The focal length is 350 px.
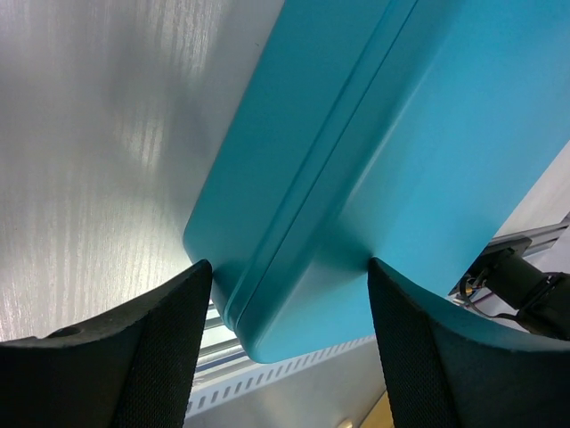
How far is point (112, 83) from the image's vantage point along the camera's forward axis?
11.8cm

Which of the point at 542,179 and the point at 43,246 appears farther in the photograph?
the point at 542,179

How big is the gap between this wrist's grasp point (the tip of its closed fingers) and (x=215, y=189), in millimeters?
44

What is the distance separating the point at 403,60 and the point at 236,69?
68 mm

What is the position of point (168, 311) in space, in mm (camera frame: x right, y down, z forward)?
(-34, 27, 98)

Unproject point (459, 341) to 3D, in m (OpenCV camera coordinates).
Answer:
(0.031, 0.023, 0.064)

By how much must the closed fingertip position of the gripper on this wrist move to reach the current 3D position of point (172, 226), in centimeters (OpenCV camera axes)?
(-5.5, -1.3, 1.9)

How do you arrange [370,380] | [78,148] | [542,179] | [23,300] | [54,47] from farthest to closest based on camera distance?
[370,380], [542,179], [23,300], [78,148], [54,47]

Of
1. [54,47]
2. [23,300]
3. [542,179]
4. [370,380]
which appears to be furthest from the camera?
[370,380]

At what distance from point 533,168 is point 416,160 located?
0.123 metres

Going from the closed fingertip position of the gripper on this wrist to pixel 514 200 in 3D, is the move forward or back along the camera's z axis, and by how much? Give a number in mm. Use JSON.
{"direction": "forward", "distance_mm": 61}

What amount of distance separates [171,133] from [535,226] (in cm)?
60.2

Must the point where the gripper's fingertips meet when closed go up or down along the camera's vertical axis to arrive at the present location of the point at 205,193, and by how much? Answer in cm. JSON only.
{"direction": "up", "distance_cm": 2.9}

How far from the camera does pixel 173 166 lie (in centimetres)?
14.9

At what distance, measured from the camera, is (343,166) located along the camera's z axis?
0.112 metres

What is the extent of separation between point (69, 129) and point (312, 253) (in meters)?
0.094

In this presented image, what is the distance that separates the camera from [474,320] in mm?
80

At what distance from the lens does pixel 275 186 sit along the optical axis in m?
0.129

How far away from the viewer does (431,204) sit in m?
0.148

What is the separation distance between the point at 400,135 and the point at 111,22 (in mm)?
97

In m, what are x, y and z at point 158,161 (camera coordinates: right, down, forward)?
(-0.055, -0.022, 0.144)

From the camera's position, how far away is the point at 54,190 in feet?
0.422

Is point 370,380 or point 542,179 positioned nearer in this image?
point 542,179

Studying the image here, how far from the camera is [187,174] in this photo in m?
0.155

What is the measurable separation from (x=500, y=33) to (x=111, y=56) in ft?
0.410

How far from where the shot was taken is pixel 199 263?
135mm

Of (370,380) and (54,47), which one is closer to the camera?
(54,47)
